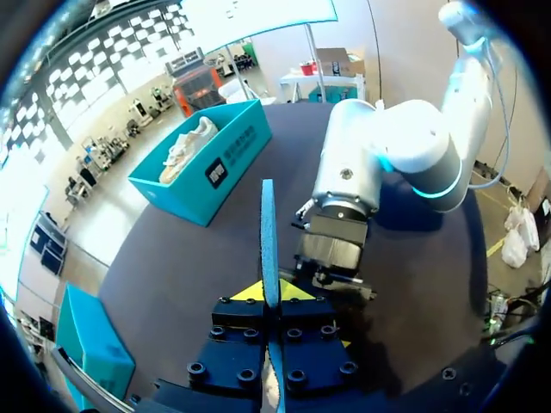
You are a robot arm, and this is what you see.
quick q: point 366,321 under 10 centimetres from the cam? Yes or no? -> No.
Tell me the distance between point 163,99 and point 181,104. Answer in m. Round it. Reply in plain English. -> The straight-line distance between point 163,99 and point 181,104 is 5.12 metres.
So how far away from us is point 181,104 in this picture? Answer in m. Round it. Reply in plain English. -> Measured from the camera, point 181,104 is 2.38 metres away.
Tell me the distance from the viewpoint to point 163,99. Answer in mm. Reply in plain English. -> Relative to the camera, point 163,99 sits at a depth of 5419 millimetres.
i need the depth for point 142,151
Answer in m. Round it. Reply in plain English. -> Point 142,151 has a depth from the camera of 4.02 metres.
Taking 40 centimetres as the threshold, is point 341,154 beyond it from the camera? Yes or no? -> No.
